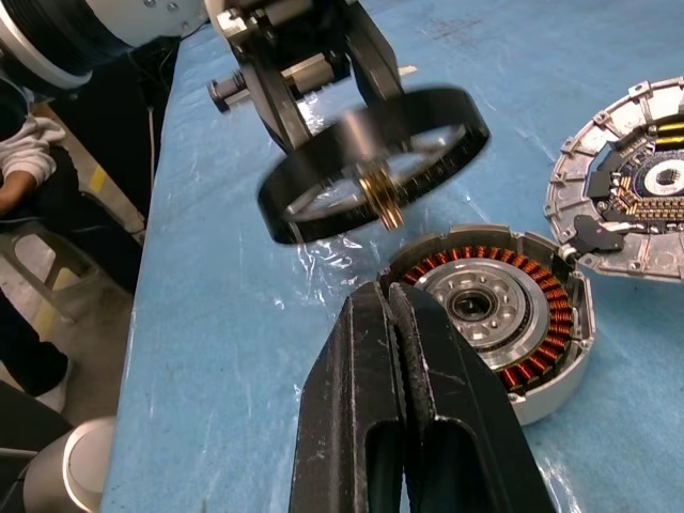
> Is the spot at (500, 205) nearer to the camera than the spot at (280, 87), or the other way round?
It's the spot at (280, 87).
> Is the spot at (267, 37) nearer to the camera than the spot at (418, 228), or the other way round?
It's the spot at (267, 37).
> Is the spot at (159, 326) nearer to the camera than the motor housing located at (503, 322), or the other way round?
It's the motor housing located at (503, 322).
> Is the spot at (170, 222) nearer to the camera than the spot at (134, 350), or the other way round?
It's the spot at (134, 350).
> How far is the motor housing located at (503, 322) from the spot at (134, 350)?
~22.5 cm
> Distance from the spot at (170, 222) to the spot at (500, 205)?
About 26.9 cm apart.
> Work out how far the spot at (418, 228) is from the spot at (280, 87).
It comes to 13.5 cm.
